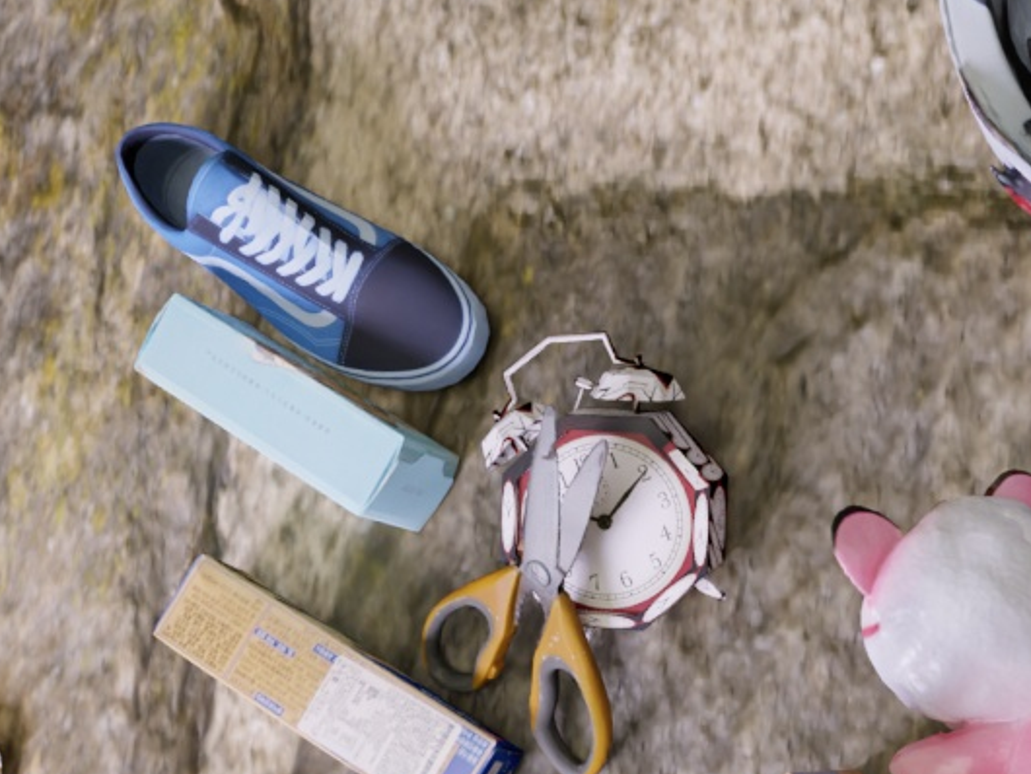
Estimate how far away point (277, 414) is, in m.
0.96
